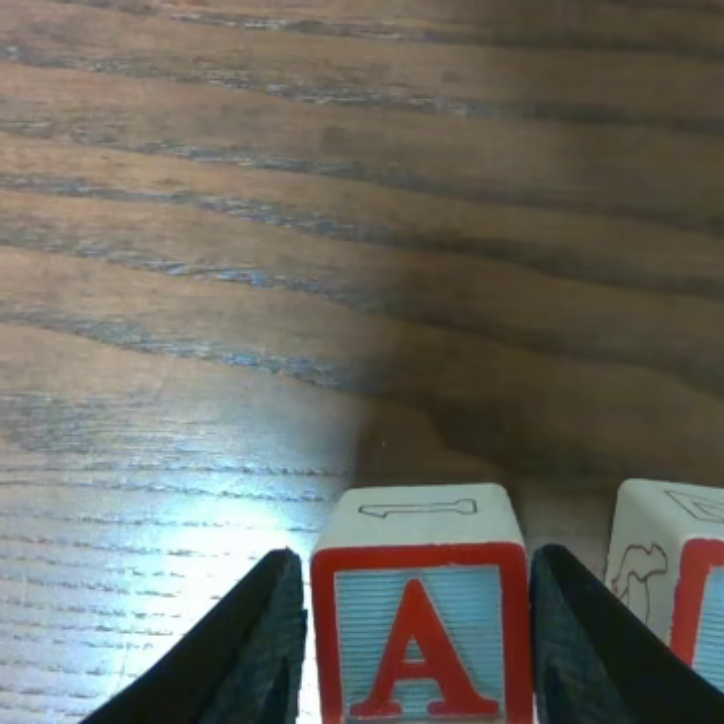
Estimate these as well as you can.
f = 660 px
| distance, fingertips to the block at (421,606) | 0.3 in |
